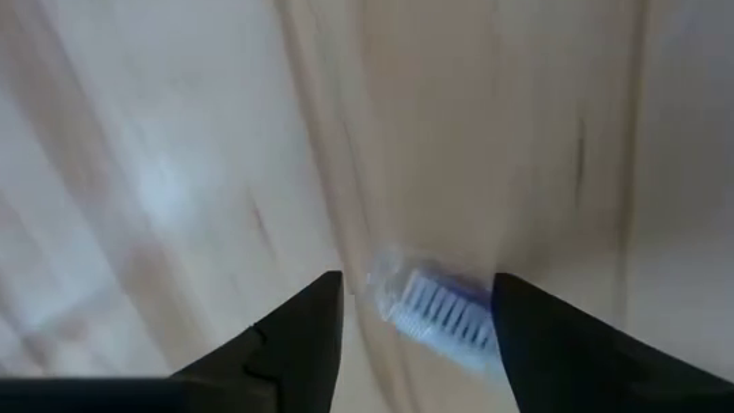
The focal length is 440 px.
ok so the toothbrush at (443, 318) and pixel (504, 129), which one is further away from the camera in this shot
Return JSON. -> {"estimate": "toothbrush at (443, 318)"}
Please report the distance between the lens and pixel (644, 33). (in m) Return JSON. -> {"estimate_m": 0.075}
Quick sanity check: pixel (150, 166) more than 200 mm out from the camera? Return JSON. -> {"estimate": false}
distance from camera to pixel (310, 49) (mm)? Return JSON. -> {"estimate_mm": 102}
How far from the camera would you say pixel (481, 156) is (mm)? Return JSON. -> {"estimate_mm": 97}
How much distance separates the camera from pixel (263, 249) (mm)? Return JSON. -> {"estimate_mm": 140}
